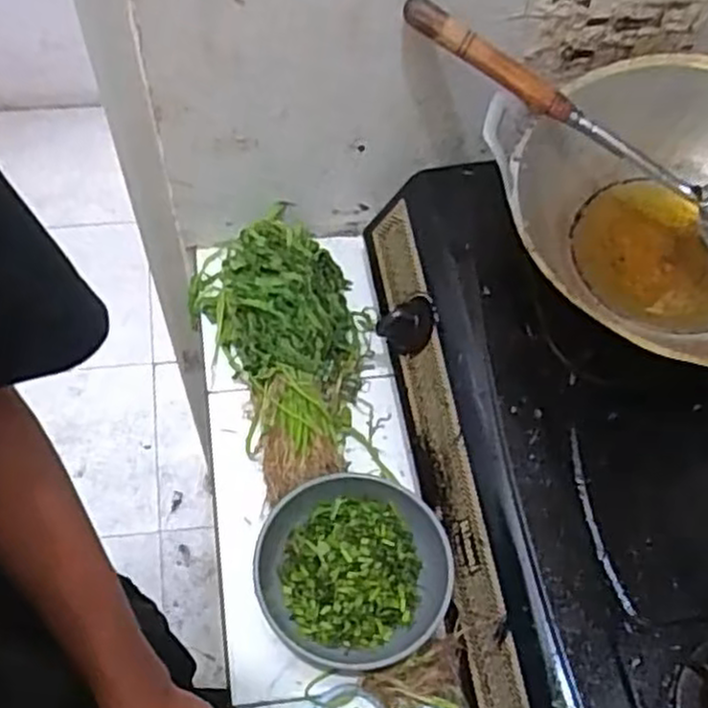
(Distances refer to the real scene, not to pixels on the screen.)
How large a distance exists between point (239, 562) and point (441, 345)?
10.44 inches

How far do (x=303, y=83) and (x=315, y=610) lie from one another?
435mm

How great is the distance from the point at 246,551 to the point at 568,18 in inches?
20.23

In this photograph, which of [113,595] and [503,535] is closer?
[113,595]

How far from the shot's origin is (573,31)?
66.8 centimetres

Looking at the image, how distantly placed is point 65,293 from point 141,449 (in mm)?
1228

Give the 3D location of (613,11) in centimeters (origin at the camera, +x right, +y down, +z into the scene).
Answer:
(20.4, -26.3, 65.9)

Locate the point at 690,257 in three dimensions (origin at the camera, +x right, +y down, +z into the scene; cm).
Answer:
(27.9, -7.5, 66.0)

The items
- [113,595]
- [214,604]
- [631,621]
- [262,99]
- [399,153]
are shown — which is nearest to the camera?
[113,595]

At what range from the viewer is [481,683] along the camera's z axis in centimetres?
55.0

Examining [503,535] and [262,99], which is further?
[262,99]

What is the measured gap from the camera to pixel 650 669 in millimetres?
512

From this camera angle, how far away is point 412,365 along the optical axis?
0.684 meters

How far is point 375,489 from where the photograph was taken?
0.628m

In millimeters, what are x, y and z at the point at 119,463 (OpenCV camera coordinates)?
(-484, 227, 1503)

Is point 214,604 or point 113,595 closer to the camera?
point 113,595

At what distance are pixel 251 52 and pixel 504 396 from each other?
0.334 m

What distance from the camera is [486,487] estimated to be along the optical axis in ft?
1.953

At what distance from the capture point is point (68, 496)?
1.441 feet

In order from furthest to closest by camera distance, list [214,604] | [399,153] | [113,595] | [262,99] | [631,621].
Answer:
[214,604] → [399,153] → [262,99] → [631,621] → [113,595]

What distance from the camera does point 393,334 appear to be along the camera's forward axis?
683 millimetres

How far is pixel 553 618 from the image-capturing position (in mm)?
527

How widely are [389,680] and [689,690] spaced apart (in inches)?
8.78
